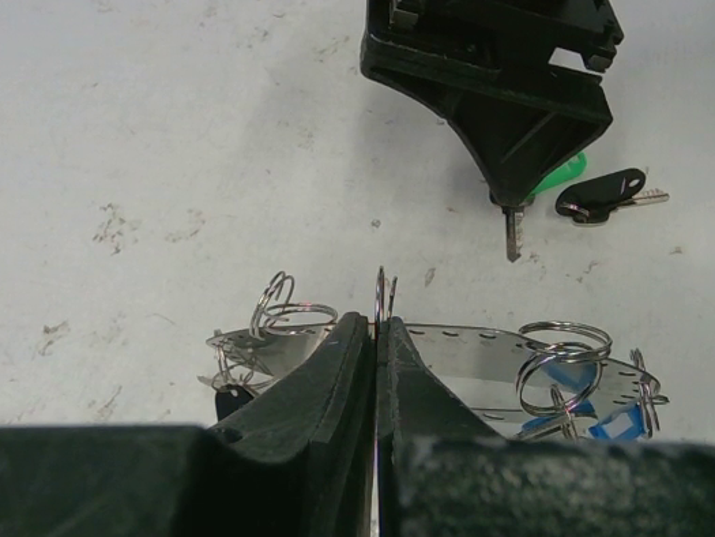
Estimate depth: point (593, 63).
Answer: Around 21.6 centimeters.
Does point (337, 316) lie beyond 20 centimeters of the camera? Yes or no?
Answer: Yes.
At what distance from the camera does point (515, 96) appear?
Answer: Around 21.7 centimeters.
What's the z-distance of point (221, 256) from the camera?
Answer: Around 33.6 centimeters.
